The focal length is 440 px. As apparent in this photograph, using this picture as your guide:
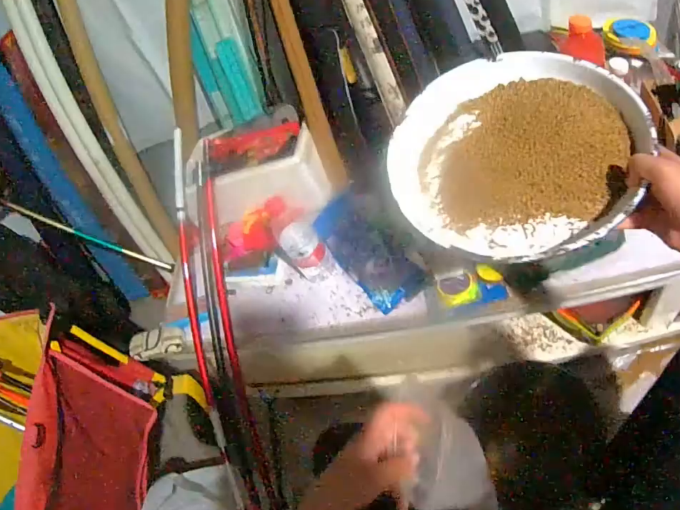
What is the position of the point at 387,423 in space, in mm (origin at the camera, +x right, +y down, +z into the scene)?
(42, 169, 415)

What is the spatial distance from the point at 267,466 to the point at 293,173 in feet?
1.90

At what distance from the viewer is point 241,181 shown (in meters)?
0.85

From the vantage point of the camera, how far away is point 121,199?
122.7cm

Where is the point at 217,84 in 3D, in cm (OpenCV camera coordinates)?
(-34.5, -44.3, 107.7)

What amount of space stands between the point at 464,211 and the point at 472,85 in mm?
165

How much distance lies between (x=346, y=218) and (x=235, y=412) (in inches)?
17.59

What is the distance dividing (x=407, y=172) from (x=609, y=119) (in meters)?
0.22

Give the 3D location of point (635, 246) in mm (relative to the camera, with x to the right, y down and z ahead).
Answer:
(483, -10, 603)

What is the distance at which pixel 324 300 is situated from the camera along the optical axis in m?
0.79

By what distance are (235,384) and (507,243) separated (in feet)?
2.05

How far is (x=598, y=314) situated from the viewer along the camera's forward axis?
0.78m

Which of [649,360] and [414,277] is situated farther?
[649,360]

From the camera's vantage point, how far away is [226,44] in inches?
38.35

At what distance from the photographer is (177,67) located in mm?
1008

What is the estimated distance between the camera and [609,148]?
1.143 ft

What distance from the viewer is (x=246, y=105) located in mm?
1048

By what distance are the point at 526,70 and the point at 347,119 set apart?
0.42 meters

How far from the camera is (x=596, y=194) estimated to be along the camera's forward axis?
1.139 ft
